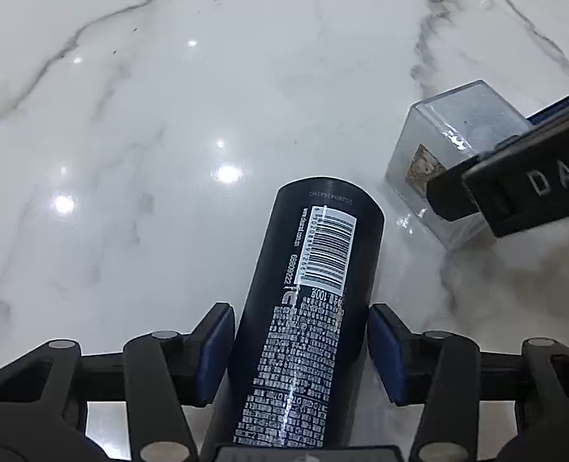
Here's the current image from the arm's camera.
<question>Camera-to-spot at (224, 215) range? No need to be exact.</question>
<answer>0.20 metres</answer>
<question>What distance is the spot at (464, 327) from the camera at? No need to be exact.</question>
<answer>0.18 metres</answer>
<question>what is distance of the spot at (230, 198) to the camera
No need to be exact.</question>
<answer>0.21 metres</answer>
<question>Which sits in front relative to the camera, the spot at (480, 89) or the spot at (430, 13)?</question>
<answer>the spot at (480, 89)</answer>
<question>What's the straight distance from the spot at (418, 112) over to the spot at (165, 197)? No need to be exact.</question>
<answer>0.11 metres</answer>
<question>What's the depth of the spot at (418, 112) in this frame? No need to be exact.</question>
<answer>0.18 metres</answer>
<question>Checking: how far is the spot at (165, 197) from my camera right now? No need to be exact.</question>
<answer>0.20 metres</answer>
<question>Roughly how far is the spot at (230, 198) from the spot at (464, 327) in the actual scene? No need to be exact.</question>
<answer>0.11 metres</answer>
